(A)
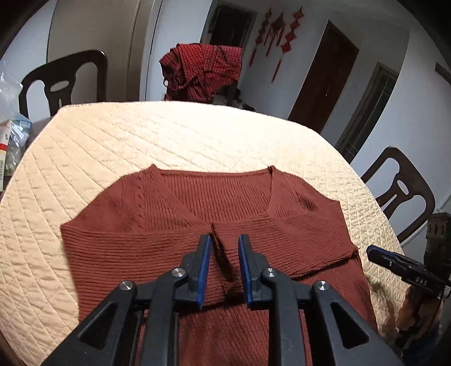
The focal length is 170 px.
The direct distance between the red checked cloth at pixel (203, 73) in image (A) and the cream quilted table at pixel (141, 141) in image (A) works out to 73.1 cm.
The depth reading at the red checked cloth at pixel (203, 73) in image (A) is 75.4 cm.
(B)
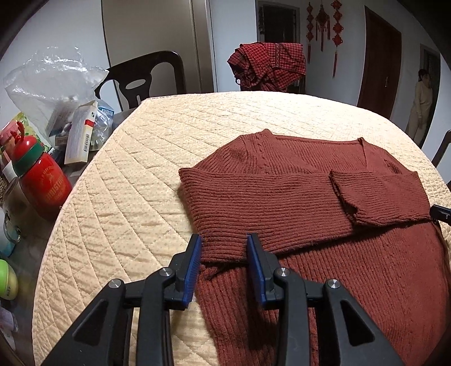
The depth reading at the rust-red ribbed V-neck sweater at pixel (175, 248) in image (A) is 14.9 cm.
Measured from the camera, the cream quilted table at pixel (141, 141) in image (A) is 26.5 cm away.
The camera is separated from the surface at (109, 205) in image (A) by 15.9 cm.
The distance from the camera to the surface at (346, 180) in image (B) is 15.5 cm.
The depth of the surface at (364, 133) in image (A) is 172.4 cm.
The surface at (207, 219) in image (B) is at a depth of 13.2 cm.
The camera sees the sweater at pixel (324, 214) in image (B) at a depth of 13.1 cm.
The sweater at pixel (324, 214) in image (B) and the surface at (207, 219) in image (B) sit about 10.0 cm from each other.
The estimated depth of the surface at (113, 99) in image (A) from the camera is 70.6 cm.
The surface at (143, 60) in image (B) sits 48.3 cm from the camera.
